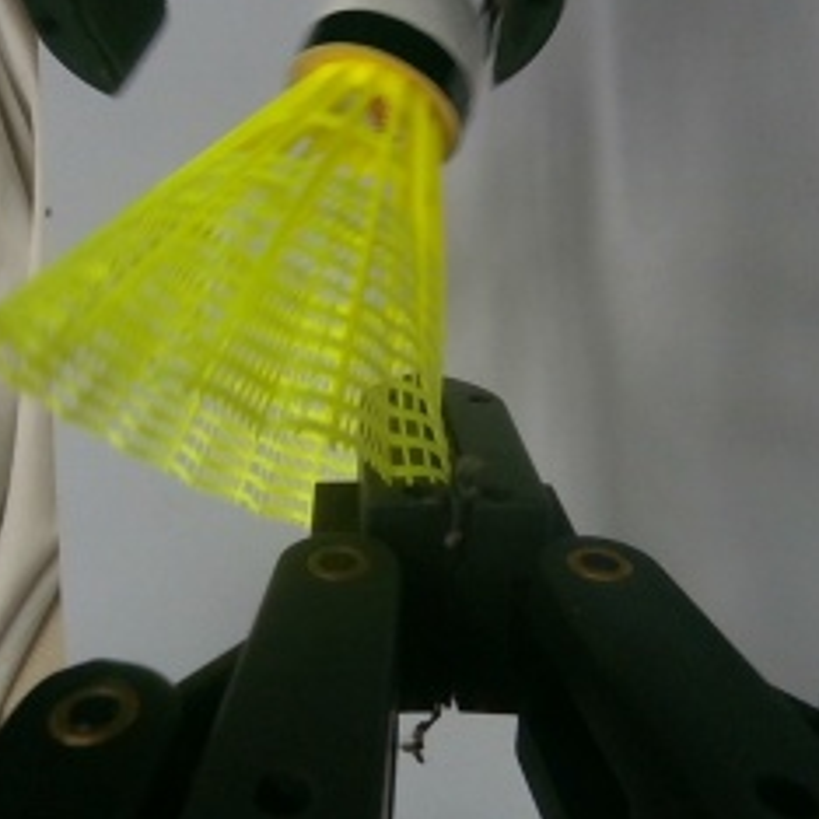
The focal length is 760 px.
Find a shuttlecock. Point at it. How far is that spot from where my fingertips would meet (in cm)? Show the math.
Where the fingertips would meet: at (409, 446), depth ≈ 11.2 cm
Shuttlecock: at (222, 337), depth ≈ 8.7 cm
Ahead = object depth - fingertip depth = 8.7 - 11.2 = -2.5 cm
Right of the fingertips ≈ -2.3 cm
Down from the fingertips ≈ -1.4 cm
Total distance = sqrt(ahead^2 + right^2 + down^2) = sqrt((-2.5)^2 + (-2.3)^2 + (-1.4)^2) = 3.7 cm
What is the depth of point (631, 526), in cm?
18.6
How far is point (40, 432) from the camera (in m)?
0.251
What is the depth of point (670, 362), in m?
0.185
